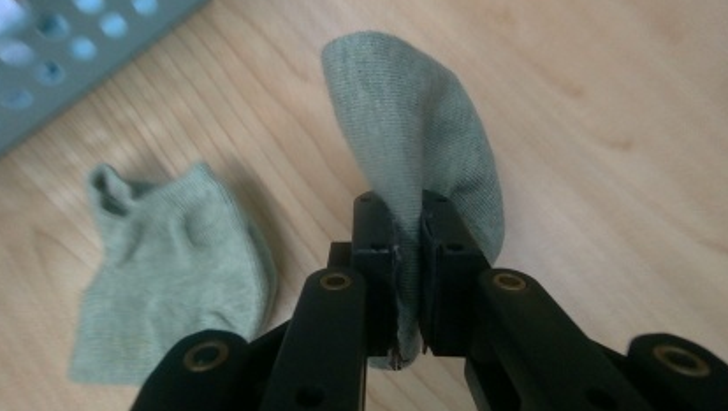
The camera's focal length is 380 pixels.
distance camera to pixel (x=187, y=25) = 17.1 cm
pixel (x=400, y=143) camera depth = 8.4 cm
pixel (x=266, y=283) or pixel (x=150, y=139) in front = pixel (x=266, y=283)
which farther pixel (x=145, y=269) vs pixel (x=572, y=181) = pixel (x=572, y=181)
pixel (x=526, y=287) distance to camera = 6.9 cm
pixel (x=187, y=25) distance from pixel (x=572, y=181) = 18.9 cm
